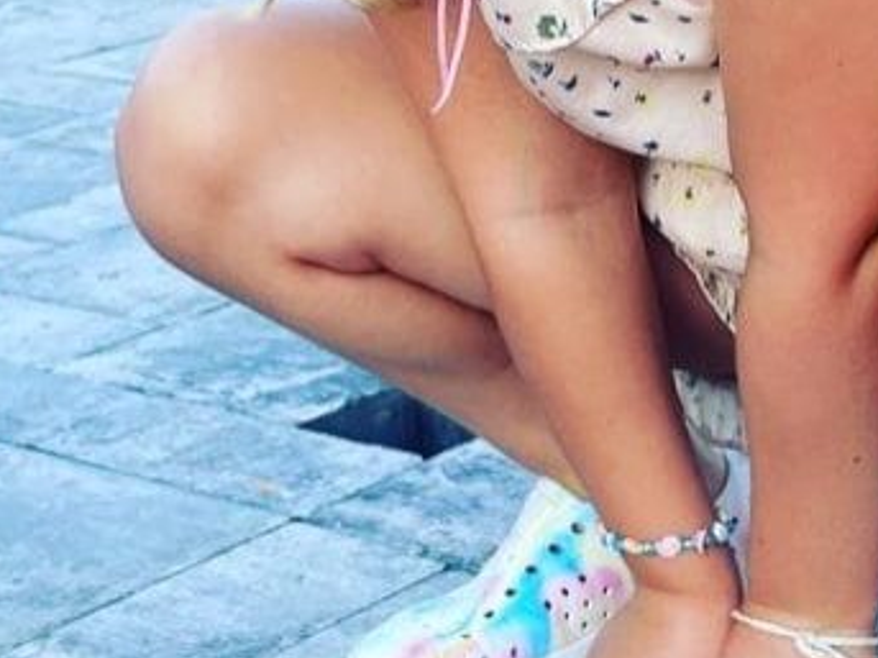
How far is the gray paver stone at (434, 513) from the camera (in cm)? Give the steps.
Edges: (312, 517), (529, 482)
True span: about 19.3 cm
Span in pixels = sqrt((529 - 312)^2 + (517 - 482)^2) = 220 px
Focal length: about 2680 px
Depth = focal length * true span / span in pixels = 2680 * 19.3 / 220 = 235.1 cm
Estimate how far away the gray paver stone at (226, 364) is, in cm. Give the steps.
Edges: (68, 366), (384, 388)
True span: about 33.4 cm
Span in pixels = sqrt((384 - 68)^2 + (388 - 366)^2) = 317 px
Depth = focal length * true span / span in pixels = 2680 * 33.4 / 317 = 282.4 cm
